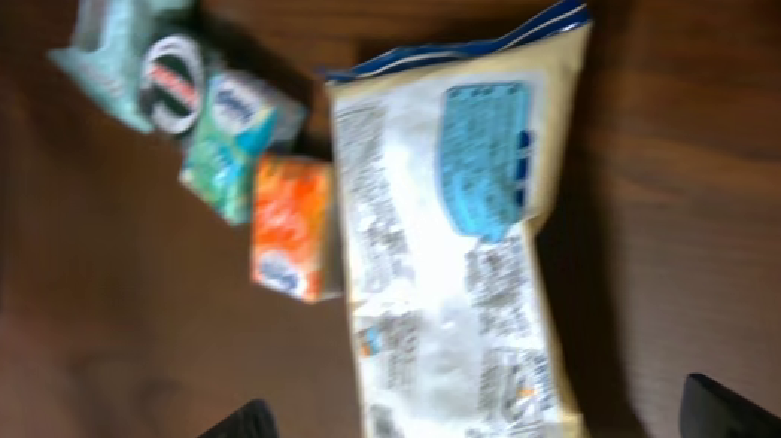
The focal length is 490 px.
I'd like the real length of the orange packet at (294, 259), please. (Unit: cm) about 7.4 cm
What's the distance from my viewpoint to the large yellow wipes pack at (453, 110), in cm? about 18.2 cm
